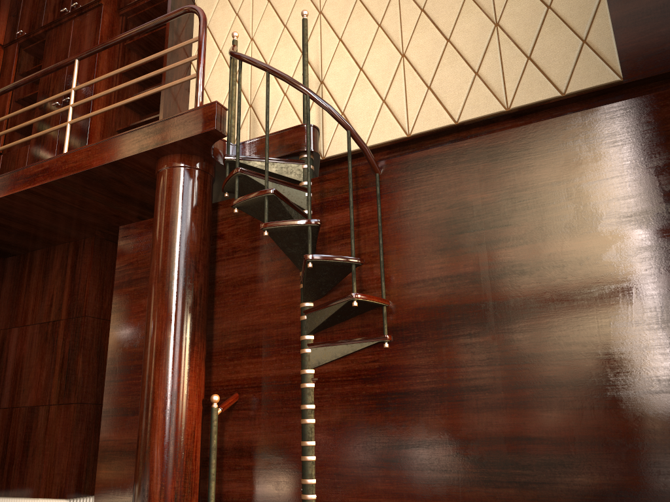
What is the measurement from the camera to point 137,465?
107 inches

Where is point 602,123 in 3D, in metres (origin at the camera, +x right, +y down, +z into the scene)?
(1.15, -0.55, 2.50)

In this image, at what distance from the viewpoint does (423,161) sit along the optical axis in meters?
2.86

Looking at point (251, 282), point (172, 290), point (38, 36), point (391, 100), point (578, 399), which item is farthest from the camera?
point (38, 36)

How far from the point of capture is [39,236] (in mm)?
4336

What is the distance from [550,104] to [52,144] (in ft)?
12.1

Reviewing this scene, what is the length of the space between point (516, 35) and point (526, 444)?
2344 millimetres

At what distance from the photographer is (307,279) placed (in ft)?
9.01

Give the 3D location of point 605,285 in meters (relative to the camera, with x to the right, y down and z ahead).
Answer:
(1.08, 0.14, 2.32)

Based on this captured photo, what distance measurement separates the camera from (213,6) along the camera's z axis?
4.78m

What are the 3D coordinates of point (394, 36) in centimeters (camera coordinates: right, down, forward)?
(39, -142, 384)

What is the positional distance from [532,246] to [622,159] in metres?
0.51

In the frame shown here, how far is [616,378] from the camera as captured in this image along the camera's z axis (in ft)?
7.29

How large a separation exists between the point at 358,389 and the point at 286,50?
2679 mm

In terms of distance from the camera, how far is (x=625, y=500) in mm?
2107

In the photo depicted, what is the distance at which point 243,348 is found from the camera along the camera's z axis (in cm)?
307

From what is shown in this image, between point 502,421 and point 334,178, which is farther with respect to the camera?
point 334,178

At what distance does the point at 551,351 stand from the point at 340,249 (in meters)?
1.12

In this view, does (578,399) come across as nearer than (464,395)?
Yes

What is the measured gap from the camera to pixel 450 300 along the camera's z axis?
2.61 m

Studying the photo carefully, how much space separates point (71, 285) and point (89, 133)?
116cm

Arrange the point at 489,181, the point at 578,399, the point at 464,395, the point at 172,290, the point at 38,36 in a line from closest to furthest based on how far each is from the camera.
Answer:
the point at 578,399 → the point at 464,395 → the point at 489,181 → the point at 172,290 → the point at 38,36
